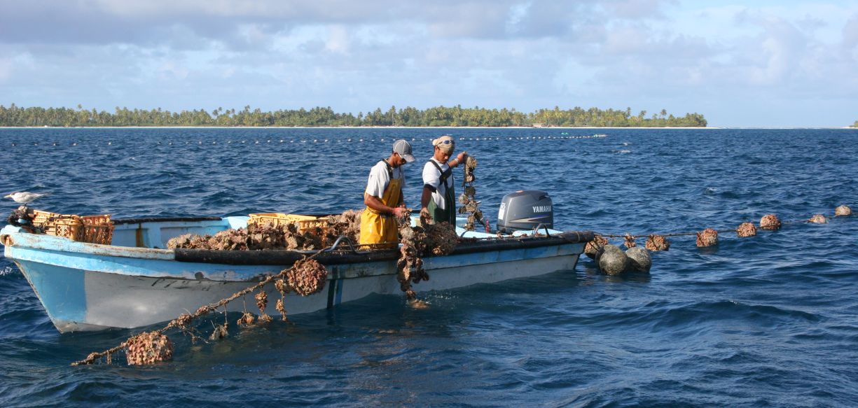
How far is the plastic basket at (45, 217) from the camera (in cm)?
949.2
